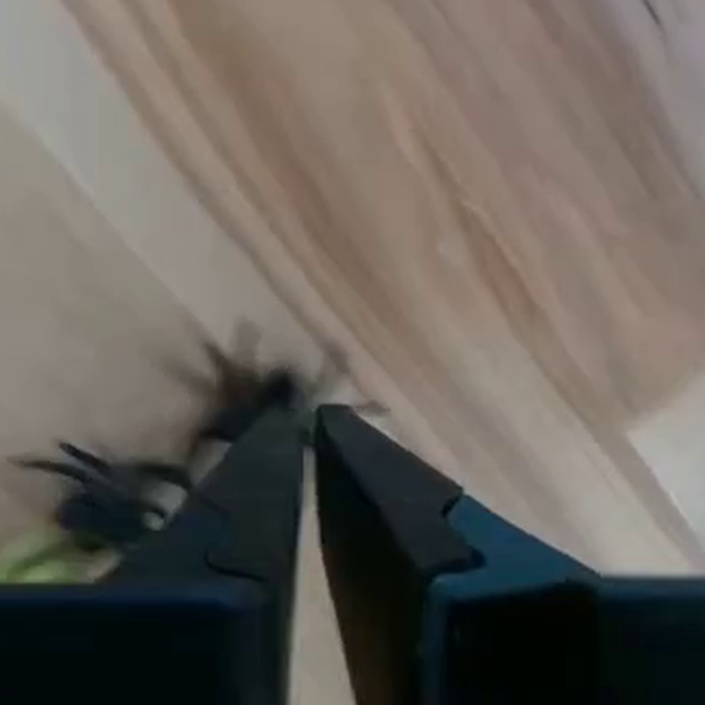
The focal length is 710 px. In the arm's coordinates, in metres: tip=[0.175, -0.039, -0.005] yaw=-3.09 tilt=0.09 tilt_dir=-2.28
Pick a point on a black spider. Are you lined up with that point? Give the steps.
Black spider: pixel (239, 383)
Spot straight below the gripper: (308, 409)
Offset right in the picture ≈ -0.012 m
Offset up in the picture ≈ 0.006 m
Picture right, in the arm's axes = (cos(yaw), sin(yaw)) = (cos(-3.09), sin(-3.09)) = (-0.999, -0.052)
Picture up, in the arm's axes = (-sin(yaw), cos(yaw)) = (0.052, -0.999)
Move = offset right × picture right + offset up × picture up = -0.012 × (-0.999, -0.052) + 0.006 × (0.052, -0.999) = (0.012, -0.005) m
Target = tip + move = (0.175, -0.039) + (0.012, -0.005) = (0.187, -0.044) m
Length of the move = √(0.012² + (-0.005)²) = 0.013 m
Lined up (within 0.02 m)? 0.013 < 0.02, so yes
